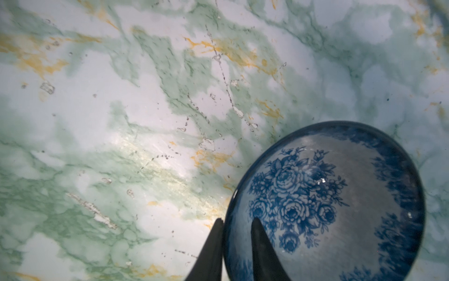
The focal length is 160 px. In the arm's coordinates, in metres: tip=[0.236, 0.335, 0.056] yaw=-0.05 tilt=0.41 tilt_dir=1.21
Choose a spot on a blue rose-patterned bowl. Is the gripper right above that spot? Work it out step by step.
Blue rose-patterned bowl: at (331, 189)
Spot straight below the gripper: (234, 226)
Error right in the picture ≈ 0.084 m
Error up in the picture ≈ 0.008 m
Picture right, in the arm's axes = (cos(yaw), sin(yaw)) = (cos(-0.05), sin(-0.05)) = (0.999, -0.050)
Picture up, in the arm's axes = (-sin(yaw), cos(yaw)) = (0.050, 0.999)
Move = error right * picture right + error up * picture up = 0.084 * (0.999, -0.050) + 0.008 * (0.050, 0.999) = (0.084, 0.004) m
Target = tip + move = (0.236, 0.335) + (0.084, 0.004) = (0.320, 0.339) m
Length of the move = sqrt(0.084^2 + 0.004^2) = 0.084 m
Lined up (within 0.02 m)? 0.084 >= 0.02, so no
